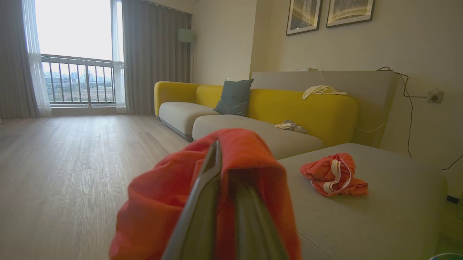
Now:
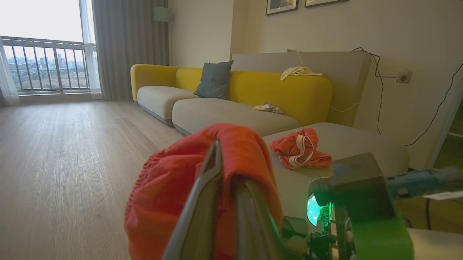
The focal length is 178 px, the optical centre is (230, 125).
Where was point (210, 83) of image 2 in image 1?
[230, 101]
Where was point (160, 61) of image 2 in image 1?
[182, 78]
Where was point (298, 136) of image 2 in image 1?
[333, 161]
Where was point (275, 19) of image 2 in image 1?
[296, 39]
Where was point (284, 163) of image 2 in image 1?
[317, 189]
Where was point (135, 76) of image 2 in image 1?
[158, 92]
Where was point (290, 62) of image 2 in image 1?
[311, 81]
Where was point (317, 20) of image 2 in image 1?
[338, 40]
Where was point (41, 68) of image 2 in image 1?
[72, 82]
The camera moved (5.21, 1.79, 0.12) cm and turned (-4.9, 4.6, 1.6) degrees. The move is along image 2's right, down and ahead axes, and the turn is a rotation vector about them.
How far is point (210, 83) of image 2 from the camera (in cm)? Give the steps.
Match in image 1: (230, 101)
Lens distortion: small
Without the rotation = (230, 101) rotated by (4.9, -4.6, -1.6) degrees = (215, 85)
Disparity in x = 215 - 210 = 5 px, too small to triangulate
Depth ≈ 199.1 cm
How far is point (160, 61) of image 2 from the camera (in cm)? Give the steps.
Match in image 1: (182, 78)
Lens distortion: small
Without the rotation = (182, 78) rotated by (4.9, -4.6, -1.6) degrees = (163, 61)
Disparity in x = 163 - 160 = 3 px, too small to triangulate
Depth ≈ 358.0 cm
